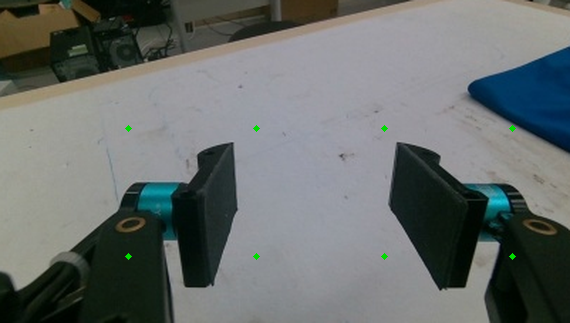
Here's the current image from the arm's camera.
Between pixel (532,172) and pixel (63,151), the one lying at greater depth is pixel (63,151).
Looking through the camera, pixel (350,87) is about 33.7cm away.
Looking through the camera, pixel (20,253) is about 19.9cm away.
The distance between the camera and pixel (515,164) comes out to 24.1cm.
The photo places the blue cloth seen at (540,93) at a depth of 30.4cm.
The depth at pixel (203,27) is 226.6cm.
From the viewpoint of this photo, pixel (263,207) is 22.0cm away.
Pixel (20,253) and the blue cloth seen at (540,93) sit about 45.7cm from each other.
